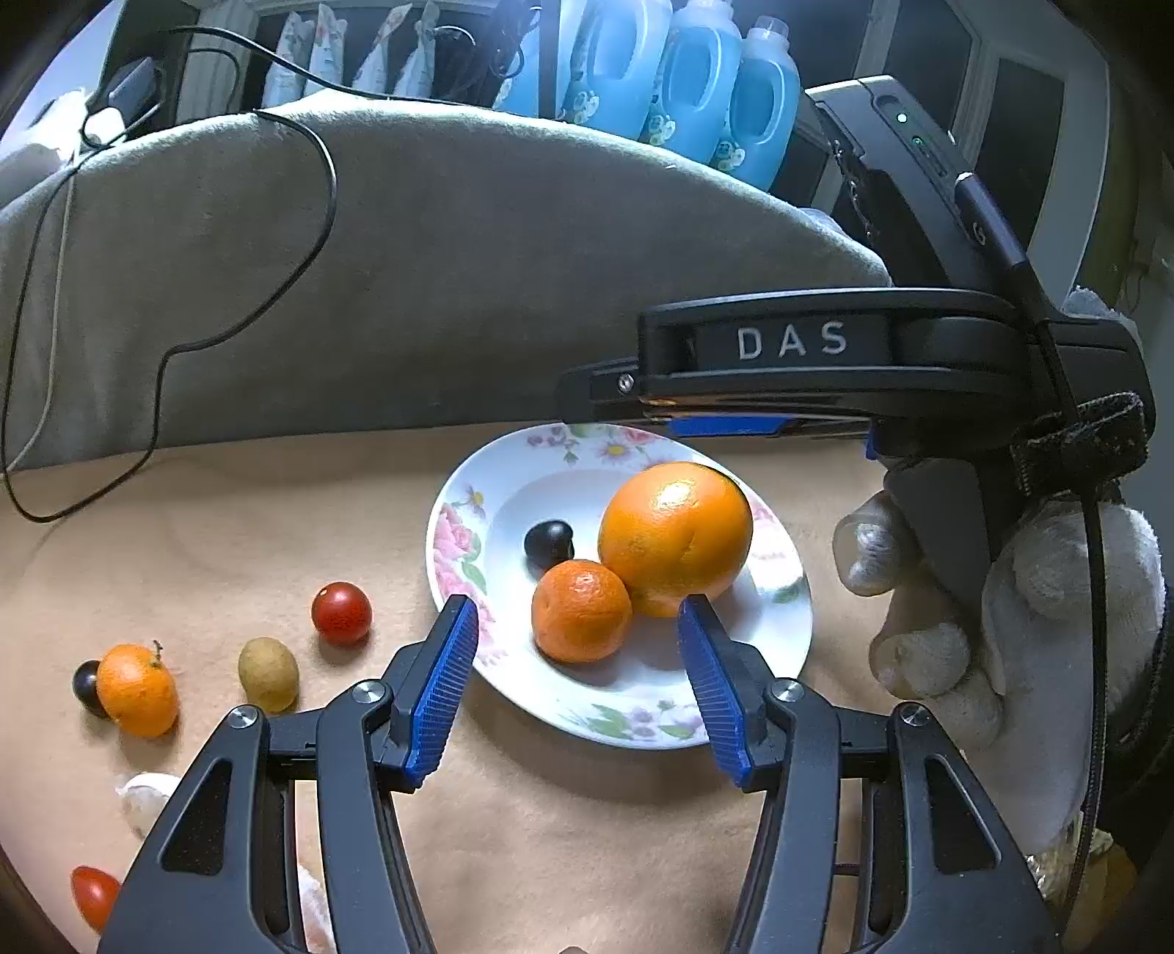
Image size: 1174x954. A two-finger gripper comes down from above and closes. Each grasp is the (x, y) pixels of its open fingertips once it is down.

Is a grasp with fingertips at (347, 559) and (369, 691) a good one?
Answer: Yes

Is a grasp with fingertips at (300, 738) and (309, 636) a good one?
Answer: No

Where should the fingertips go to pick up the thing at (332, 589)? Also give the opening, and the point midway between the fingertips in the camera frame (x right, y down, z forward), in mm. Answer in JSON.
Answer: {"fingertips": [[344, 671], [357, 580]], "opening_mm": 42, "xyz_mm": [-91, 54, 158]}

